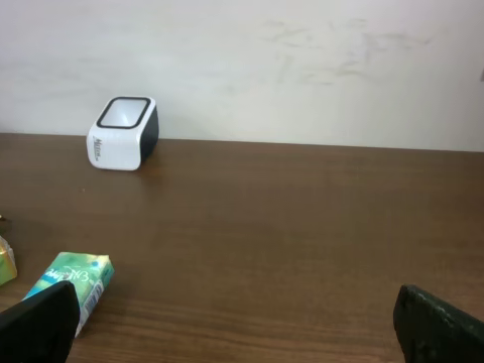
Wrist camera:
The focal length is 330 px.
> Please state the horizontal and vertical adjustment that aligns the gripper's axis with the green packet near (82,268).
left 140 mm, then down 124 mm
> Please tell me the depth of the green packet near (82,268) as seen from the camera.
roughly 295 mm
